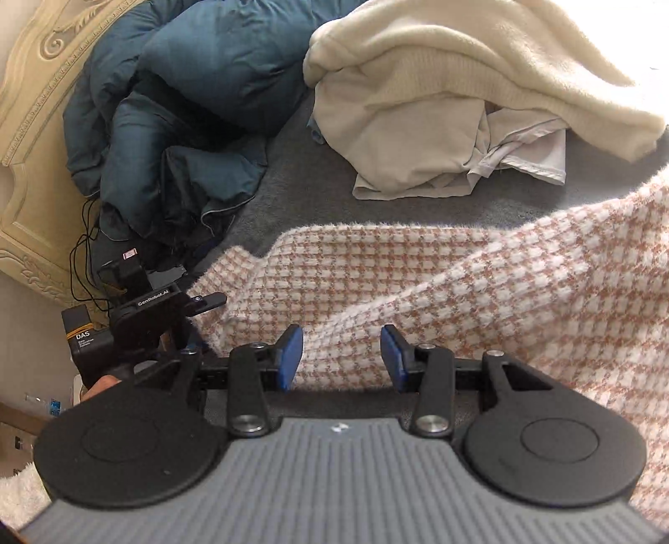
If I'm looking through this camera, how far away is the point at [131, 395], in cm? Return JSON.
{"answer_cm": 6}
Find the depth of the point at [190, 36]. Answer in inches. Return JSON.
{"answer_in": 14}
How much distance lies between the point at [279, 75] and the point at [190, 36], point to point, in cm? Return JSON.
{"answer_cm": 18}
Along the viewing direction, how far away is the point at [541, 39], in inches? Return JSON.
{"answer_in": 7}
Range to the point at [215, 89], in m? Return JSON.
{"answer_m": 0.42}
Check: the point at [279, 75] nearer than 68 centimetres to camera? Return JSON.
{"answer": true}
